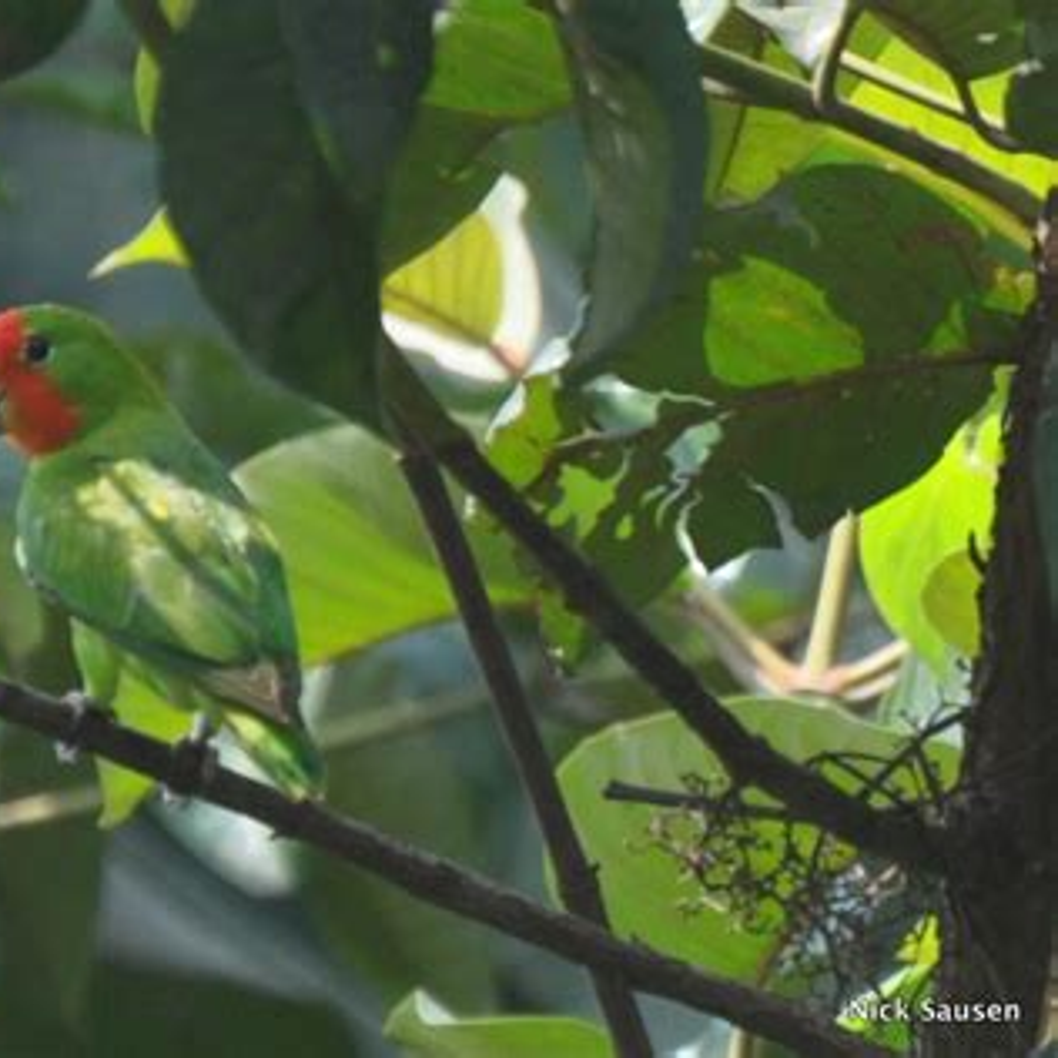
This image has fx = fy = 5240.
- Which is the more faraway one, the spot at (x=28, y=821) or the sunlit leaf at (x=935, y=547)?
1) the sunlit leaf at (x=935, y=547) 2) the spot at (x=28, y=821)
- 2
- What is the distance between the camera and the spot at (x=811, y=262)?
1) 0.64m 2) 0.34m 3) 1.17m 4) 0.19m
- 3
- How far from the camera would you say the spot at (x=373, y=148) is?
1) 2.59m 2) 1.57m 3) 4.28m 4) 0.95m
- 4
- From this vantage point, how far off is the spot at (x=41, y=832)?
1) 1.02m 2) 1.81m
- 2
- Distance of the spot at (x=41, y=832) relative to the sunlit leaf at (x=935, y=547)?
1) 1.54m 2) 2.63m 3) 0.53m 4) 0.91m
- 3
